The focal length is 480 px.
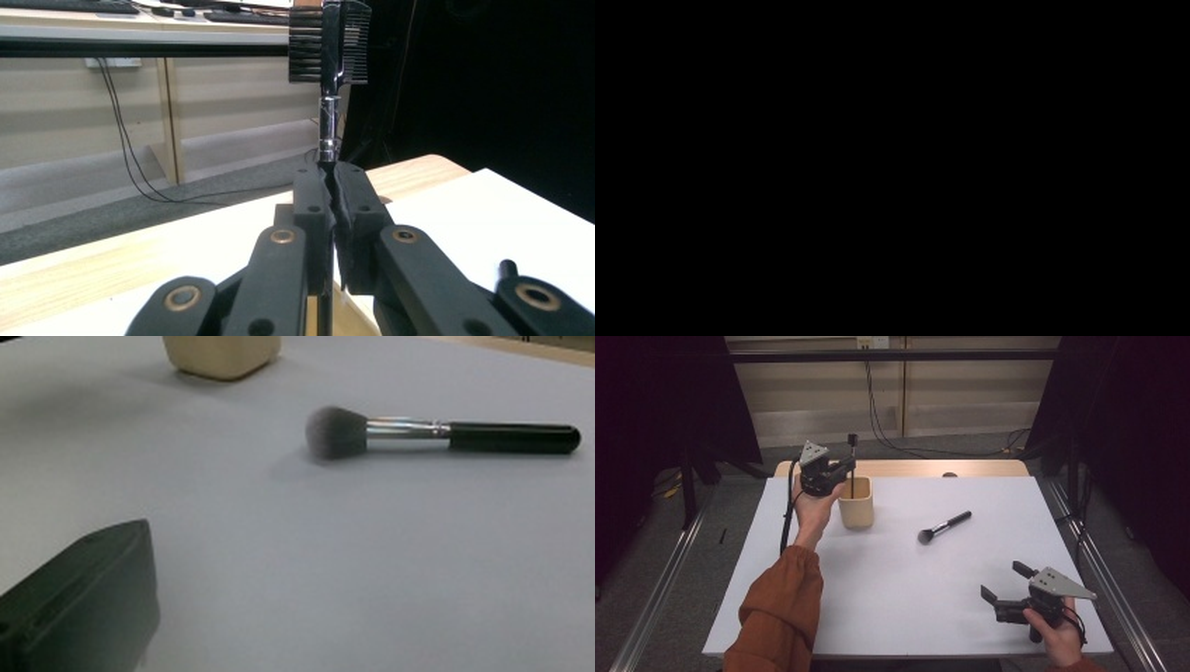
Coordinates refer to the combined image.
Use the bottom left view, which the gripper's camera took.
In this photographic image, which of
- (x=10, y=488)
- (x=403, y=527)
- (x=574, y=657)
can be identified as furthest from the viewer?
(x=10, y=488)

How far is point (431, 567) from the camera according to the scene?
0.211 meters

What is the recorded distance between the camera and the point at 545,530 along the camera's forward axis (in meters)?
0.224

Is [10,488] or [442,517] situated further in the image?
[10,488]

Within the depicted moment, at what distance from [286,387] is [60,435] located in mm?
167

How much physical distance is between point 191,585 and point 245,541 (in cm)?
3.4

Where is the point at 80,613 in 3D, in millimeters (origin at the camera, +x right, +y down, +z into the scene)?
(-30, 15, 69)

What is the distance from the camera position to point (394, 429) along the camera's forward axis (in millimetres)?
285

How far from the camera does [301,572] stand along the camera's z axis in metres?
0.218

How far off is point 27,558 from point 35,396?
0.711 ft

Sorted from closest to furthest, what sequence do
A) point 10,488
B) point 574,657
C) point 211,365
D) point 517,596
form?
point 574,657 → point 517,596 → point 10,488 → point 211,365

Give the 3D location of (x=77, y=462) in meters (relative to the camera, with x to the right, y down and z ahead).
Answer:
(-0.138, -0.027, 0.317)

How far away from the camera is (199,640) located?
194 mm

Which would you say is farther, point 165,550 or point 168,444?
point 168,444

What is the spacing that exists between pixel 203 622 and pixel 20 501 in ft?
0.504

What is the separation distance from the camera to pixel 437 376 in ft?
1.257

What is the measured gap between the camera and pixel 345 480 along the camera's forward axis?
274 millimetres

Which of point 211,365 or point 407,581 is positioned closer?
point 407,581

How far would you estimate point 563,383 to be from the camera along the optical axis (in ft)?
1.164

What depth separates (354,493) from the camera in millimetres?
263

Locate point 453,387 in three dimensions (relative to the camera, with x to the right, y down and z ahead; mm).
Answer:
(122, -91, 363)

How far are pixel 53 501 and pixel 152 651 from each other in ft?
0.442

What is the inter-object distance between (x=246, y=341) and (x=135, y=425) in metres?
0.113
